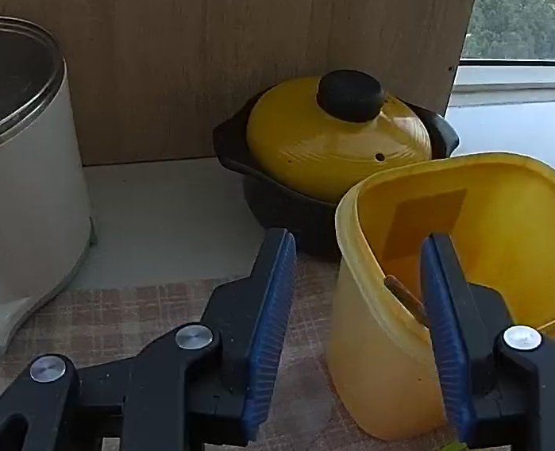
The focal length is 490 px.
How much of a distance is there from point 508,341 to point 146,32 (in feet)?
1.206

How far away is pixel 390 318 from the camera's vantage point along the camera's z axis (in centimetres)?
18.9

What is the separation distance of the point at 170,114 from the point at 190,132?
1.08 inches

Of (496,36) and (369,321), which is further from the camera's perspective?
(496,36)

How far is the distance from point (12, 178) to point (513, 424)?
0.261m

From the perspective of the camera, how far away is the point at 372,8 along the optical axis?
1.317 feet

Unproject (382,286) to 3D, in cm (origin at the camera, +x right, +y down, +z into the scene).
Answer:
(4.2, 2.5, 19.7)

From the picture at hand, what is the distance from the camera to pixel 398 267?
1.006 feet

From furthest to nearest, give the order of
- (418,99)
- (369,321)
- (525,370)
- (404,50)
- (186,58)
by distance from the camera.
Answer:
1. (418,99)
2. (404,50)
3. (186,58)
4. (369,321)
5. (525,370)

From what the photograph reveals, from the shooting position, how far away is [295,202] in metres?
0.333

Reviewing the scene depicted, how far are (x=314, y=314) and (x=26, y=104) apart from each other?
0.234 metres

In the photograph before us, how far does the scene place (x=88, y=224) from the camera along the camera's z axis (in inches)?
13.83

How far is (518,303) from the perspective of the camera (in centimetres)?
29.8

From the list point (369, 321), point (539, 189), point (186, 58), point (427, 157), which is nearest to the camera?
point (369, 321)

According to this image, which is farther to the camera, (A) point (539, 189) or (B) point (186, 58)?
(B) point (186, 58)

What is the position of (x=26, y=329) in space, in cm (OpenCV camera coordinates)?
(-17.6, 8.0, 30.8)

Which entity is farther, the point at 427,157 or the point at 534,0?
the point at 534,0

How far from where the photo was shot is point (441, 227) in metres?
0.294

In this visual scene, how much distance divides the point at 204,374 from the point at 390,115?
0.317m

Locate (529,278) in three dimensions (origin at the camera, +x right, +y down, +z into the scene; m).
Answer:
(0.160, 0.040, 0.288)

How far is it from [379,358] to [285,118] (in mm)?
196

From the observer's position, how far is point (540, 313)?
279 millimetres

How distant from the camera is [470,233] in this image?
30.3 centimetres
